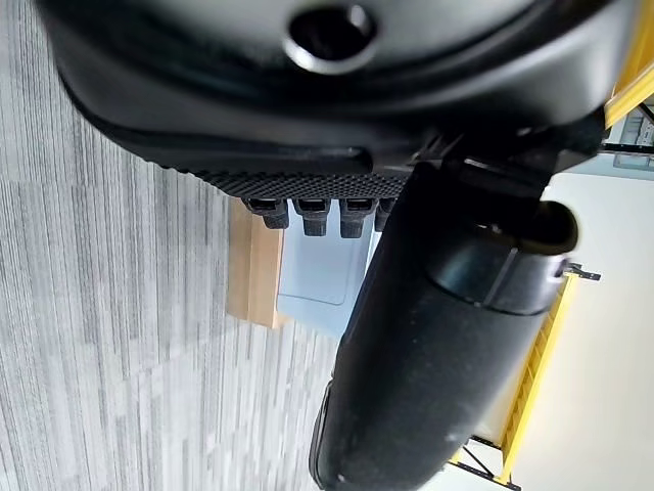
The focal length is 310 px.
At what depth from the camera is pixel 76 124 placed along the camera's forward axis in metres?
0.565

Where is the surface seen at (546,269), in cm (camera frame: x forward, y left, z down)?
(5.3, -3.6, 0.2)

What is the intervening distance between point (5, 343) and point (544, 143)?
79.6 centimetres

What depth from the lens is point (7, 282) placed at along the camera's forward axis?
1.692 ft

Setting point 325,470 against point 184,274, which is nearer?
point 325,470

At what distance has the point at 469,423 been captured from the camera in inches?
2.82

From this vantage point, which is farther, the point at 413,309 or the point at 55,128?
the point at 55,128

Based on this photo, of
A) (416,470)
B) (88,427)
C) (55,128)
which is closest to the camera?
(416,470)

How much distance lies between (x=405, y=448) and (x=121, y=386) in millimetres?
894

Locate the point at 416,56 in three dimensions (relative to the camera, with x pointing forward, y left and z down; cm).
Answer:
(4.5, -1.1, -2.9)

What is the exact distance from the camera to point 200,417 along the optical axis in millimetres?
1013

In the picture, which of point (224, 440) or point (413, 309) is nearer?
point (413, 309)

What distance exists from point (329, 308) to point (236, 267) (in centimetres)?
34.0

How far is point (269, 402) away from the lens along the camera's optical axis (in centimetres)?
143.3

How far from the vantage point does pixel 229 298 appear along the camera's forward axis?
101.9 centimetres

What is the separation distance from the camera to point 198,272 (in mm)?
888

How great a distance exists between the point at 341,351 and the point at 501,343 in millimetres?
39

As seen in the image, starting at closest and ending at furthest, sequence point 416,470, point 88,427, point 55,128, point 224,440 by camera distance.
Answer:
point 416,470, point 55,128, point 88,427, point 224,440

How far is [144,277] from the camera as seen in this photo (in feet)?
2.444

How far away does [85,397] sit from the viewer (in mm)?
667

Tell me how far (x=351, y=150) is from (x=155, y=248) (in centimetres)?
83.4

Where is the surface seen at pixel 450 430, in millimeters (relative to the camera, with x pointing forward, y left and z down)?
(72, -25, 40)

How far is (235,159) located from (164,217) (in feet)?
2.673
